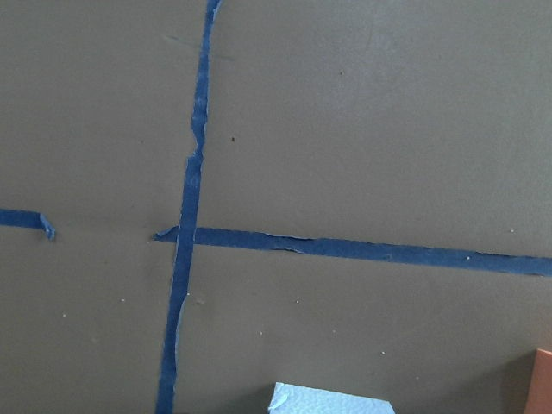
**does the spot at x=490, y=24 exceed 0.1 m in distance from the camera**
Yes

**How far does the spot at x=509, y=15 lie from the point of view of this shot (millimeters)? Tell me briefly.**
The spot at x=509, y=15 is at a depth of 235 mm.

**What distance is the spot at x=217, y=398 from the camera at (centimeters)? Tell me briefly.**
In camera coordinates, the spot at x=217, y=398 has a depth of 22.4 cm.

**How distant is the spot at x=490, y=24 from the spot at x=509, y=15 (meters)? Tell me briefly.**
The spot at x=490, y=24 lies at a distance from the spot at x=509, y=15 of about 0.012 m.

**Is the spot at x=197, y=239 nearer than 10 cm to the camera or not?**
No

